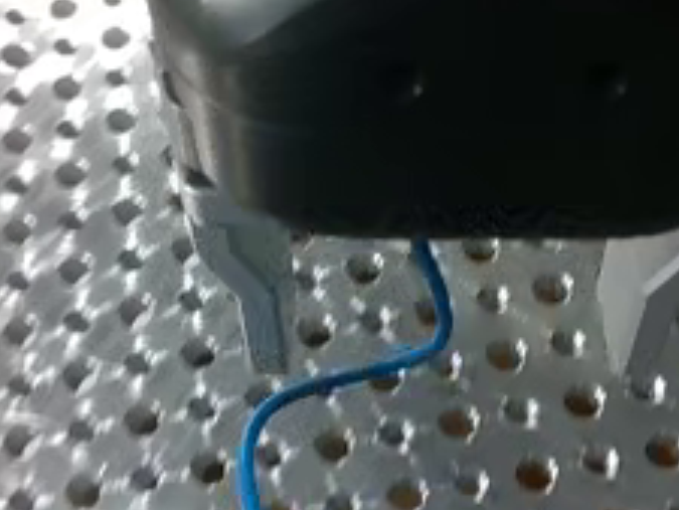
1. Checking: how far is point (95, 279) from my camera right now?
About 9.1 in.
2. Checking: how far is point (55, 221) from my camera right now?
About 9.4 in.
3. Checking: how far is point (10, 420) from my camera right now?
About 8.5 in.
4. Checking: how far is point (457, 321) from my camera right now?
About 8.4 in.
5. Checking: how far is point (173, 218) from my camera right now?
About 9.3 in.
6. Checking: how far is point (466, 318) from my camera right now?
About 8.4 in.
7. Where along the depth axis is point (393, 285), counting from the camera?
About 8.6 in.
